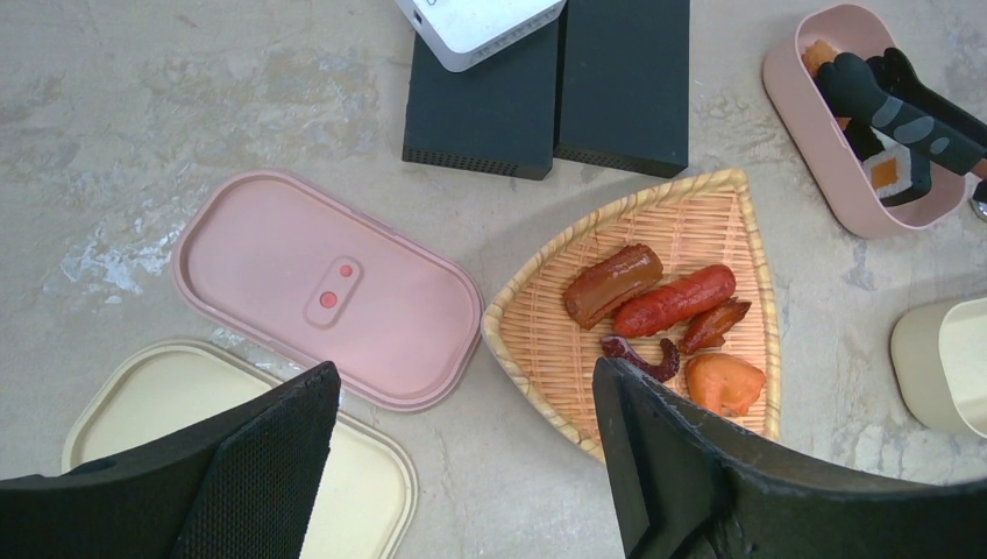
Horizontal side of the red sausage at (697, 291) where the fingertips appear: left
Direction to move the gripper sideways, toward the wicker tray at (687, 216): right.
